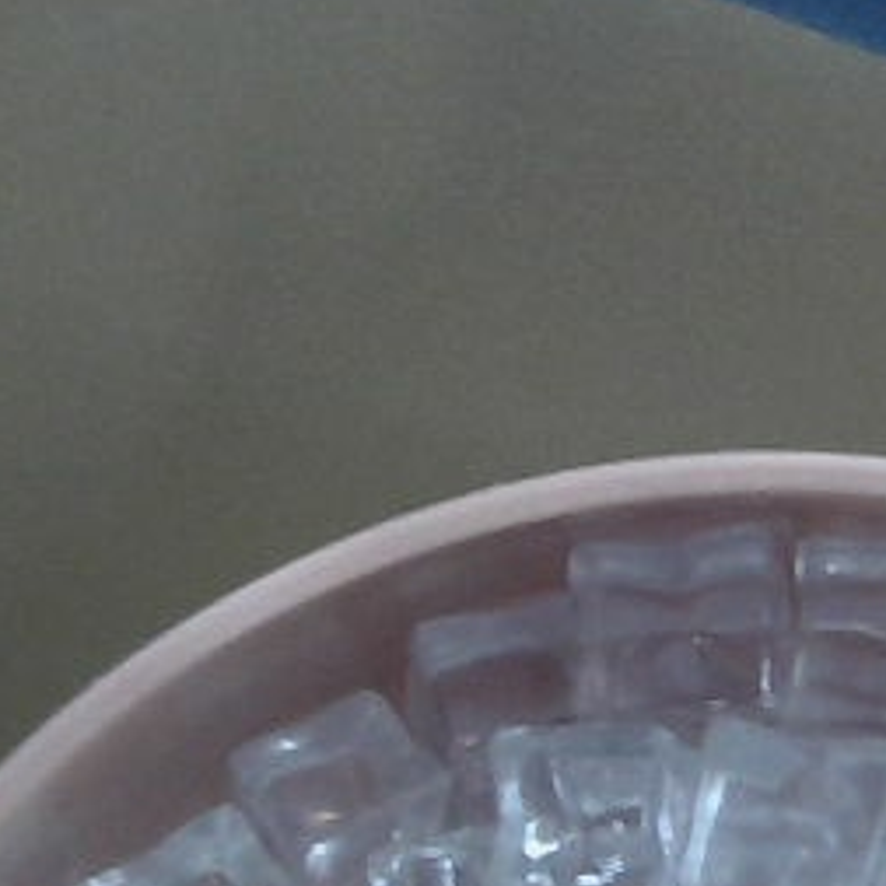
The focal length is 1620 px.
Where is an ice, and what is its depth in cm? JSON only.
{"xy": [684, 614], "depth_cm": 19.0}
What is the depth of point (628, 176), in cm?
24.3
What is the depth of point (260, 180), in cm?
24.1
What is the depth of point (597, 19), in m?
0.241
